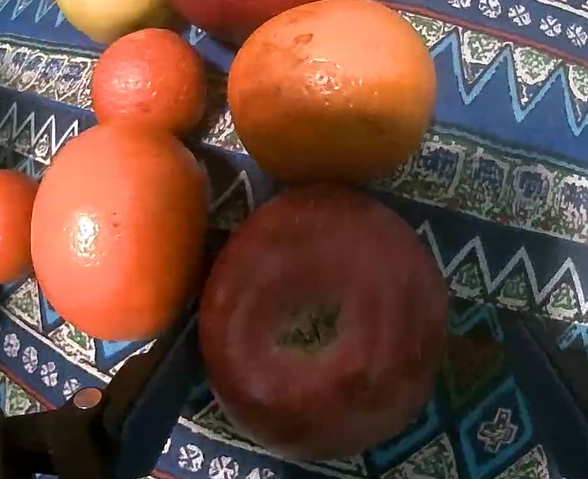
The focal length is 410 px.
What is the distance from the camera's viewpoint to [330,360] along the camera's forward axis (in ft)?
0.29

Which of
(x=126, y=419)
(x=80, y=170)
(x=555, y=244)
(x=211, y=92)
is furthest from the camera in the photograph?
(x=211, y=92)

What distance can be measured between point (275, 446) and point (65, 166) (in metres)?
0.09

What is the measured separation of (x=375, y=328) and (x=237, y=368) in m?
0.03

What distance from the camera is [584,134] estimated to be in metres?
0.13

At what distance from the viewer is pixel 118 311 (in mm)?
104

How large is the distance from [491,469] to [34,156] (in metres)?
0.24

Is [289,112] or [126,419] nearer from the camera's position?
[126,419]

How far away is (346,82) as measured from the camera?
0.10m

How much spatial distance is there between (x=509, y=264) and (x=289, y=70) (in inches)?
3.84

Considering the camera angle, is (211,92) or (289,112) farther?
(211,92)

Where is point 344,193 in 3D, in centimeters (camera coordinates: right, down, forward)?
(1.3, -1.2, 10.5)

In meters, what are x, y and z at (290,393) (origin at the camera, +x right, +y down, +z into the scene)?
(-0.002, 0.034, 0.088)

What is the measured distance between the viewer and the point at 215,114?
0.16 meters

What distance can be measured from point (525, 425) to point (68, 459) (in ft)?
0.45

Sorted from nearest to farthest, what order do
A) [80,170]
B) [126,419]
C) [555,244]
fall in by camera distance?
[126,419] → [80,170] → [555,244]

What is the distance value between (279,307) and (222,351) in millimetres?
19

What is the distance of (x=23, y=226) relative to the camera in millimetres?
132

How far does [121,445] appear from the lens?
7.0 centimetres

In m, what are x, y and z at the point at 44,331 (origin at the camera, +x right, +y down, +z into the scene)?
(-0.111, 0.042, 0.154)

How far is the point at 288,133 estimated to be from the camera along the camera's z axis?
0.345 feet

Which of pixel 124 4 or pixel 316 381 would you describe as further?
pixel 124 4

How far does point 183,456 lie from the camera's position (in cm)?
13.2
